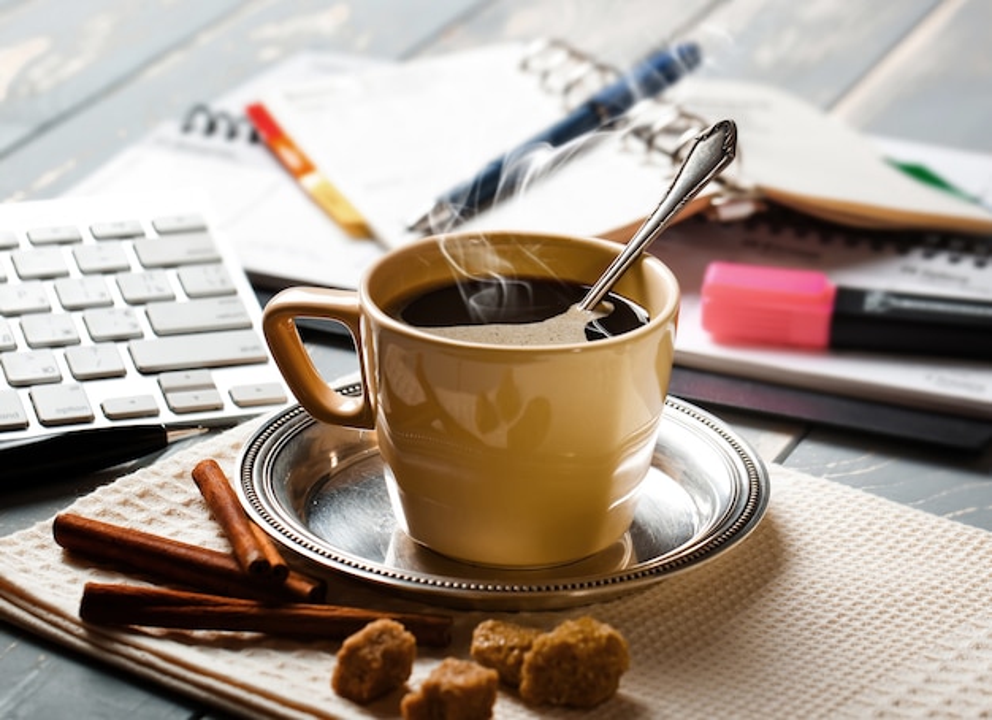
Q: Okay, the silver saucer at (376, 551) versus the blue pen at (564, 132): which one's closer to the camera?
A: The silver saucer.
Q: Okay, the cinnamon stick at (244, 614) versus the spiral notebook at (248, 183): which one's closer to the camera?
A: The cinnamon stick.
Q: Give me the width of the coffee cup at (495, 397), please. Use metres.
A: 0.086m.
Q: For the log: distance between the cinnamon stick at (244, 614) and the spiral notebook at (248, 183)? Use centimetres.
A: 35.4cm.
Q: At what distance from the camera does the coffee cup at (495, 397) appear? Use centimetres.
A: 54.0cm.
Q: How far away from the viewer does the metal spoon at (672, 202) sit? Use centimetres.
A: 59.3cm.
